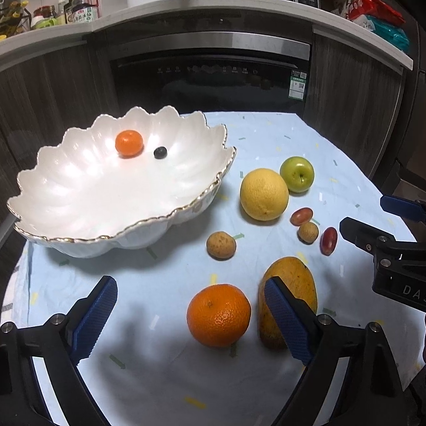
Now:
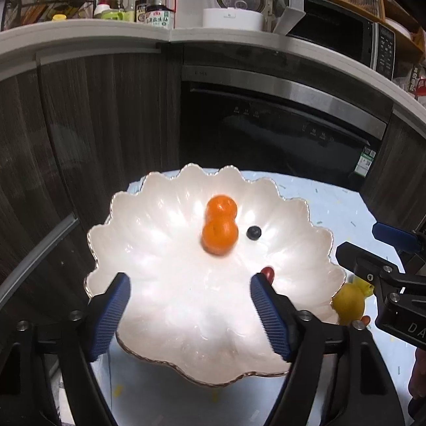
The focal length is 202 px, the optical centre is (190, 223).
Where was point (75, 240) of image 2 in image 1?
hidden
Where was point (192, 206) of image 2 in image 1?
[104, 143]
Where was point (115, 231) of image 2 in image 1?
[39, 173]
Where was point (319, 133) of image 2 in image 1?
[241, 69]
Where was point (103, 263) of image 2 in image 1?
[26, 192]
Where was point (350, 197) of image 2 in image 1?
[284, 118]
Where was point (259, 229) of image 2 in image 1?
[164, 148]
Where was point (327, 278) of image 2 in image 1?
[220, 163]
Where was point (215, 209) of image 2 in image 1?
[120, 141]
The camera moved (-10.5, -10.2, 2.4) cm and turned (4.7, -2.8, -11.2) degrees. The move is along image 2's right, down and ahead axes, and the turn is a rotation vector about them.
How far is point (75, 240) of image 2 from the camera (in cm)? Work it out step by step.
In image 1: hidden, so can't triangulate
Depth by eye ≈ 41.5 cm
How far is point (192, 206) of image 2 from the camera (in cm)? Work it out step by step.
In image 1: (104, 143)
Lens distortion: too large to triangulate
Depth by eye ≈ 29.5 cm
